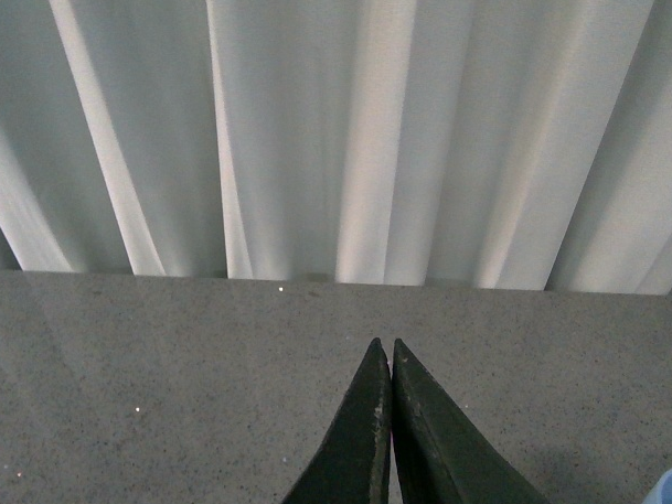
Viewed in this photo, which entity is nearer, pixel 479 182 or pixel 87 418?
pixel 87 418

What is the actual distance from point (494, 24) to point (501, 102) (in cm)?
7.9

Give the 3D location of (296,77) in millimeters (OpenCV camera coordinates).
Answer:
(-42, -186, 473)

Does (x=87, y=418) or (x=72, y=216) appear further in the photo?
(x=72, y=216)

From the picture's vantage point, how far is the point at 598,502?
0.36 metres

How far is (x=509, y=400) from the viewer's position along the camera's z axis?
0.44 metres

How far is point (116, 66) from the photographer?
0.44 meters

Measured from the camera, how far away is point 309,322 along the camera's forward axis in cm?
53.9

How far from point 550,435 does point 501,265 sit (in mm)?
227

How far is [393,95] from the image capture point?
0.44 m

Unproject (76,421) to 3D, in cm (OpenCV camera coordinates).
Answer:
(-24.7, 16.2, 41.4)

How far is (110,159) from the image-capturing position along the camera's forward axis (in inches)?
19.43

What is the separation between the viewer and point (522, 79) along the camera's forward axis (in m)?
0.46

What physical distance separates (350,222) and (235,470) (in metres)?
0.31

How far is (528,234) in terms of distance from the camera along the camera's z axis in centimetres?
54.0

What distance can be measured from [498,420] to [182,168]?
45.4cm

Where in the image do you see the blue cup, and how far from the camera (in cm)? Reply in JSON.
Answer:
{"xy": [670, 502], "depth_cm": 27.9}

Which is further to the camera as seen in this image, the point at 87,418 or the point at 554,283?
the point at 554,283
